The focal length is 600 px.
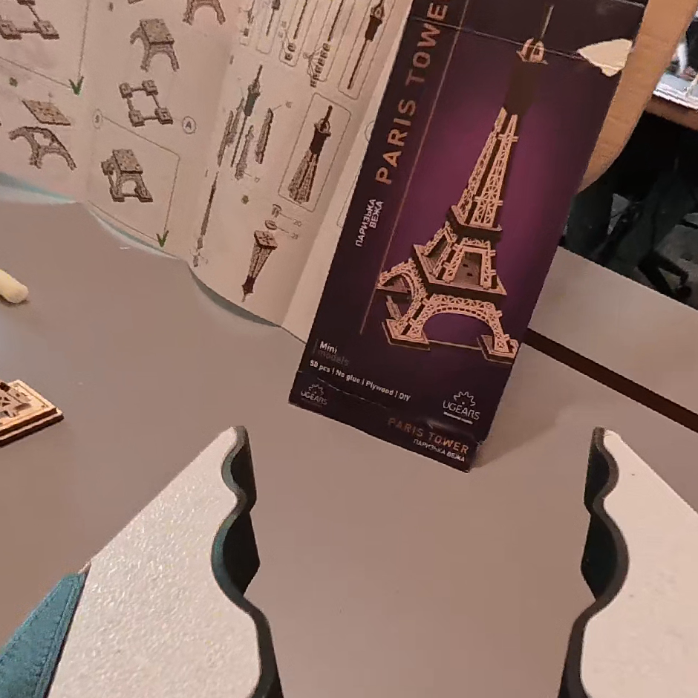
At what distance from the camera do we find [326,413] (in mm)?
277

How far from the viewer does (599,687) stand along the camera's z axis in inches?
2.41

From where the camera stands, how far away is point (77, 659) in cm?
7.2

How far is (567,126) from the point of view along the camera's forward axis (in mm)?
258

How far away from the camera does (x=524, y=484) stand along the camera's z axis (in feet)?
0.843

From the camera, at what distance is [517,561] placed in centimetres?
21.8

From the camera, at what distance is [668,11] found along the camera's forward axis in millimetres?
279

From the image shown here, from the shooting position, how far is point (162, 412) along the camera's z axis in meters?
0.262

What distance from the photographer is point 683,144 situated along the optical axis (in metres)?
1.562
